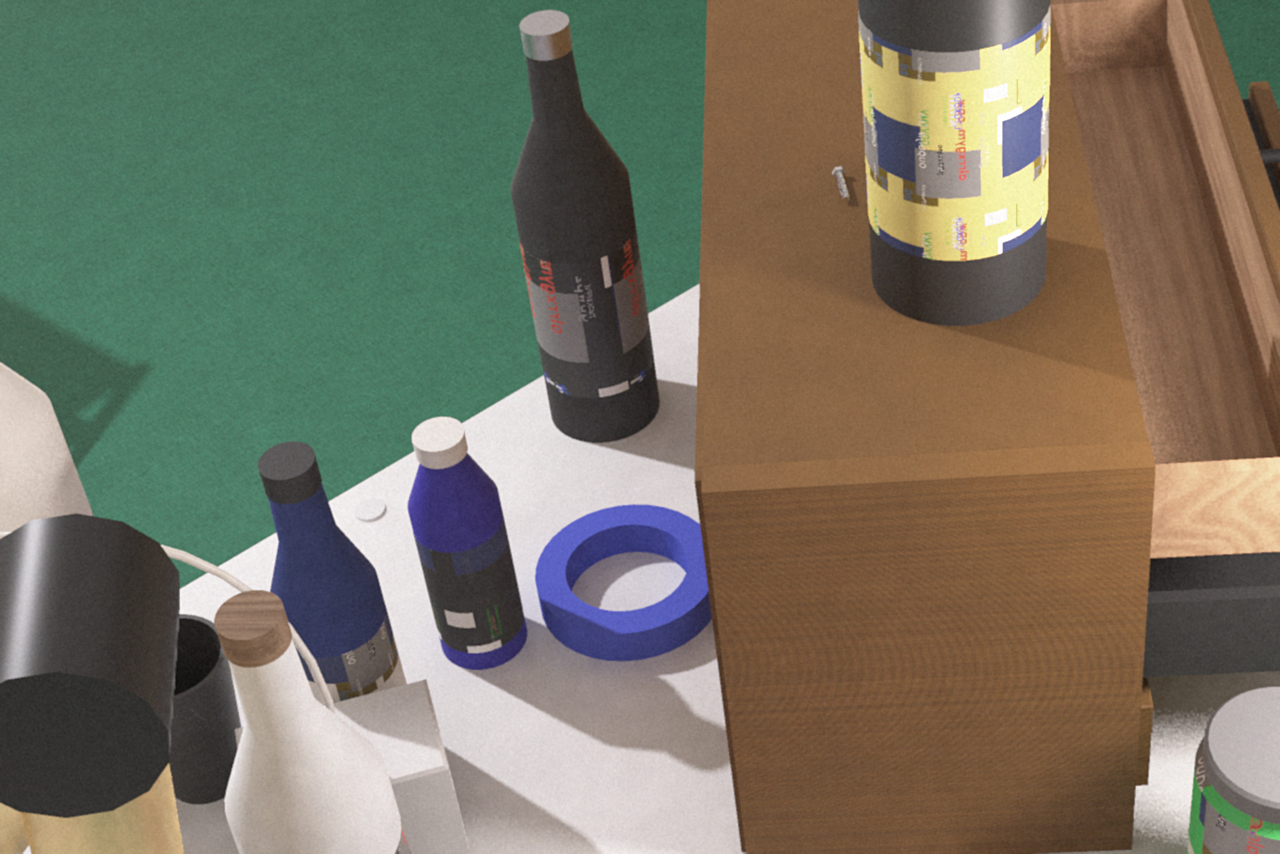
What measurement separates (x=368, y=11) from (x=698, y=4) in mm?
568

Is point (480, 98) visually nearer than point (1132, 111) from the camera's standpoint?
No

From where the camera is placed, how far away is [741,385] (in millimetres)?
1026

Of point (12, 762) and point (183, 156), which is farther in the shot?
point (183, 156)

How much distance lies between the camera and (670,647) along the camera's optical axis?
1271mm

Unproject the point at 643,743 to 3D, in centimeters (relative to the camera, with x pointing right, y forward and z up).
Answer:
(0.2, 122.0, -18.3)

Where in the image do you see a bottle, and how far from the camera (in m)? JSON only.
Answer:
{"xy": [580, 252], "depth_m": 1.327}

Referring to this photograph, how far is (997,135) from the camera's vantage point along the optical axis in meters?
0.974

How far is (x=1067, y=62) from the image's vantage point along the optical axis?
1.356m

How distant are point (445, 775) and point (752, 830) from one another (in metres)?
0.166

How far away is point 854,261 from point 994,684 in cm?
22.8

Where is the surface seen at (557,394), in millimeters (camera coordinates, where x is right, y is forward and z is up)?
(-55, 1416, 22)

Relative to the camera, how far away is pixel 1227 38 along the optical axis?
321.7 centimetres

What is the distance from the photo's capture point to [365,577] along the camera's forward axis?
44.70 inches

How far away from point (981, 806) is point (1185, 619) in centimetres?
14.9

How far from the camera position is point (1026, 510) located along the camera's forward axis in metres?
0.969

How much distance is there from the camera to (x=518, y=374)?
9.123 ft

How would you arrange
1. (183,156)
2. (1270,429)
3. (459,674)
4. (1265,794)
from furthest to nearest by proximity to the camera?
(183,156)
(459,674)
(1270,429)
(1265,794)
